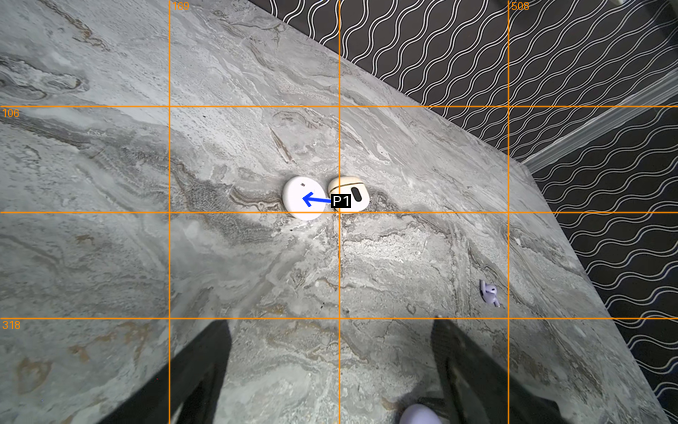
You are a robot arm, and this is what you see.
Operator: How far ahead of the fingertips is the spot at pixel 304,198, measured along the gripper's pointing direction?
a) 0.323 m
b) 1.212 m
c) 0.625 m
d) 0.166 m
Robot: d) 0.166 m
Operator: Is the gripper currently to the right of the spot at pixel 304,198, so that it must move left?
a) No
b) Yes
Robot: b) Yes
